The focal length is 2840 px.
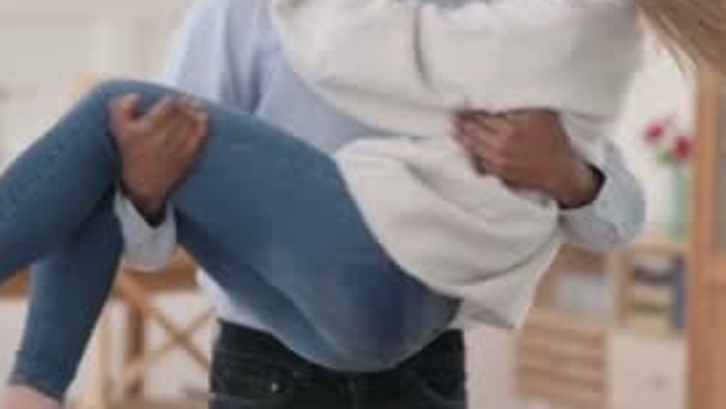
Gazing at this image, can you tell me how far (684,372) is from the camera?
7.62m

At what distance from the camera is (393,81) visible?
292 cm

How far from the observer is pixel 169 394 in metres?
8.23

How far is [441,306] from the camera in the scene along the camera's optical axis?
116 inches

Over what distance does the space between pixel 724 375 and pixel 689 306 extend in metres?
0.22

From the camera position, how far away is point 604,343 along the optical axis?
791 centimetres

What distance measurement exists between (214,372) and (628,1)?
0.64 m

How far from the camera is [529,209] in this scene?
2.95 metres

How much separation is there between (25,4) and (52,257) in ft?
17.0

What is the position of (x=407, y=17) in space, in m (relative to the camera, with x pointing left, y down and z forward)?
(-0.05, -0.19, 2.93)

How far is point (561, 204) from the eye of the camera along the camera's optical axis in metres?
3.04

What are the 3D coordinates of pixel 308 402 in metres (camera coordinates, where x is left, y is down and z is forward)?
(0.06, 0.22, 3.12)

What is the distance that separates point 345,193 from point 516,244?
19cm

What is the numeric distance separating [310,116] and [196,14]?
178 mm

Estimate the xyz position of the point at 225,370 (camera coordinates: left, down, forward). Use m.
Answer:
(0.15, 0.18, 3.17)

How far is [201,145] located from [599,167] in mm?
476

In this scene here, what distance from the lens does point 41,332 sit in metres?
2.91

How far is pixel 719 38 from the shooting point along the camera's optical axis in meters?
2.92
